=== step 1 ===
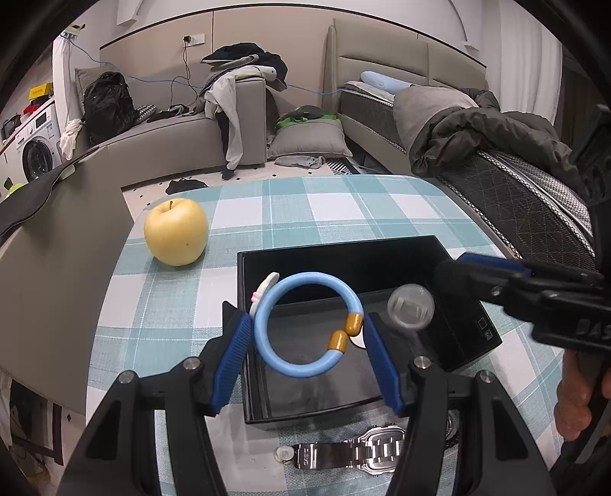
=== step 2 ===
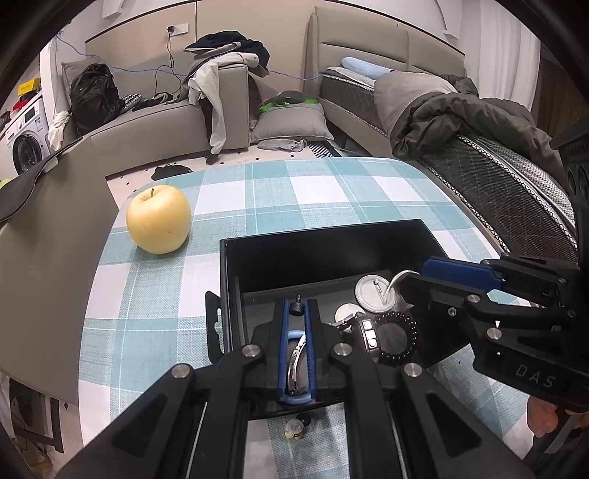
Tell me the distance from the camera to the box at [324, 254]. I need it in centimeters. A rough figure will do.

Close to 18 centimeters.

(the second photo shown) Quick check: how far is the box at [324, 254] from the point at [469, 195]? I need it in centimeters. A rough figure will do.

About 64 centimeters, straight-line.

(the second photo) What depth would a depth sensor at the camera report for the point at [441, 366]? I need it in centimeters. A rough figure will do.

Roughly 16 centimeters.

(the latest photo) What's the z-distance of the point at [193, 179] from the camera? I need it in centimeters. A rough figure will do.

It's 33 centimeters away.

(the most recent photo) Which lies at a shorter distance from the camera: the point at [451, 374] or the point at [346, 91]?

The closer one is the point at [451, 374].

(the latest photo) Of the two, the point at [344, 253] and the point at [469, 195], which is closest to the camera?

The closer one is the point at [344, 253].

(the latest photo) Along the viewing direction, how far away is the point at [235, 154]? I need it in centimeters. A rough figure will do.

Around 115 centimeters.

